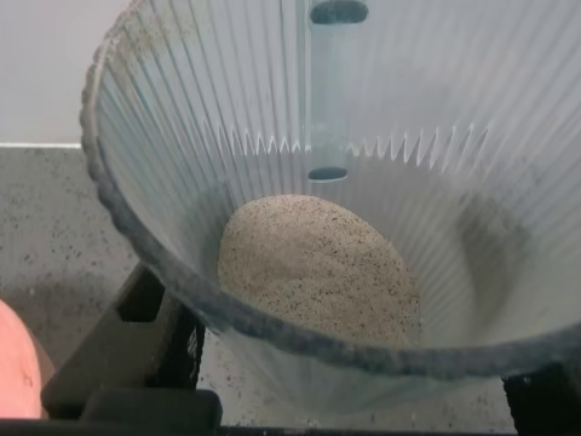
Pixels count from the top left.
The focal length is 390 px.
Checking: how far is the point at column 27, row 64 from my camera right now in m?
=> 0.274 m from the camera.
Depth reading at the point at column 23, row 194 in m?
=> Maybe 0.297 m.
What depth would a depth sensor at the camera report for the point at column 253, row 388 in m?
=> It's roughly 0.205 m from the lens.
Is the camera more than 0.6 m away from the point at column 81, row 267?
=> no
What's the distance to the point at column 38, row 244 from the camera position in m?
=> Looks like 0.269 m.
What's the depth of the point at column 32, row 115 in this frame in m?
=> The depth is 0.307 m.
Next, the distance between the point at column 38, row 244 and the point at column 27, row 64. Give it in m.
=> Around 0.122 m.
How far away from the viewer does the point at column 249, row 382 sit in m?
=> 0.208 m or so.
